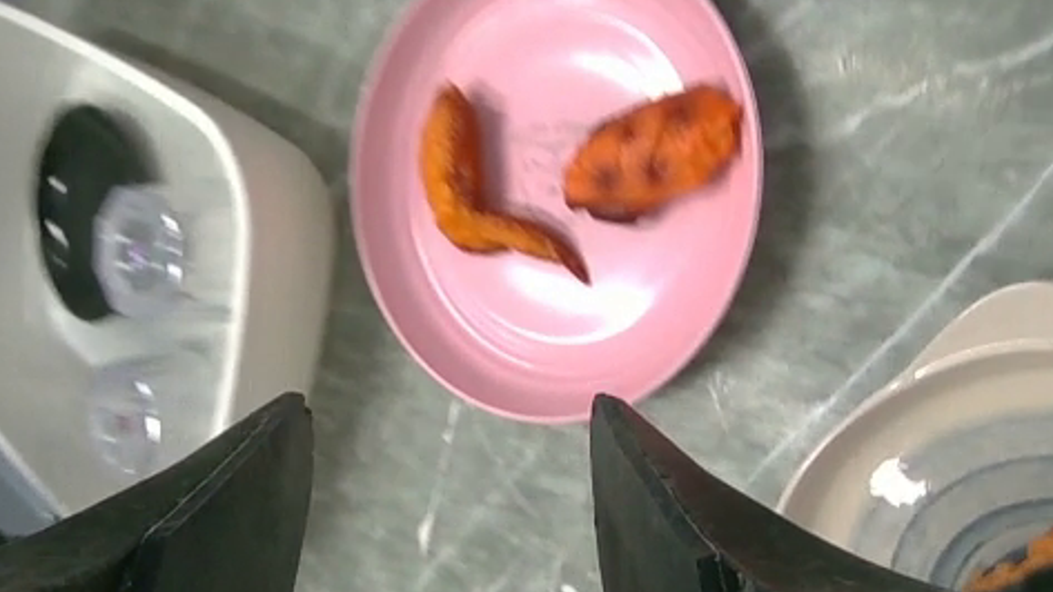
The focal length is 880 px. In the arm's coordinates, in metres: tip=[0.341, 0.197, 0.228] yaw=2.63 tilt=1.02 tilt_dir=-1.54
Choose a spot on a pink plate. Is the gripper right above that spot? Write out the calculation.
Pink plate: pixel (564, 21)
Spot straight below the gripper: (853, 331)
Offset right in the picture: about -0.118 m
Offset up in the picture: about 0.126 m
Picture right, in the arm's axes = (cos(yaw), sin(yaw)) = (cos(2.63), sin(2.63)) = (-0.872, 0.490)
Picture up, in the arm's axes = (-sin(yaw), cos(yaw)) = (-0.490, -0.872)
Move = offset right * picture right + offset up * picture up = -0.118 * (-0.872, 0.490) + 0.126 * (-0.490, -0.872) = (0.041, -0.168) m
Goal = tip + move = (0.341, 0.197) + (0.041, -0.168) = (0.382, 0.029) m
Distance to move = sqrt(0.041^2 + (-0.168)^2) = 0.173 m
Lined up (within 0.02 m)? 0.173 >= 0.02, so no
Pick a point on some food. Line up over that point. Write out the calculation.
Food: pixel (657, 152)
Spot straight below the gripper: (853, 331)
Offset right in the picture: about -0.063 m
Offset up in the picture: about 0.065 m
Picture right, in the arm's axes = (cos(yaw), sin(yaw)) = (cos(2.63), sin(2.63)) = (-0.872, 0.490)
Picture up, in the arm's axes = (-sin(yaw), cos(yaw)) = (-0.490, -0.872)
Move = offset right * picture right + offset up * picture up = -0.063 * (-0.872, 0.490) + 0.065 * (-0.490, -0.872) = (0.023, -0.088) m
Goal = tip + move = (0.341, 0.197) + (0.023, -0.088) = (0.364, 0.109) m
Distance to move = sqrt(0.023^2 + (-0.088)^2) = 0.091 m
Lined up to begin with (within 0.02 m)? 0.091 >= 0.02, so no
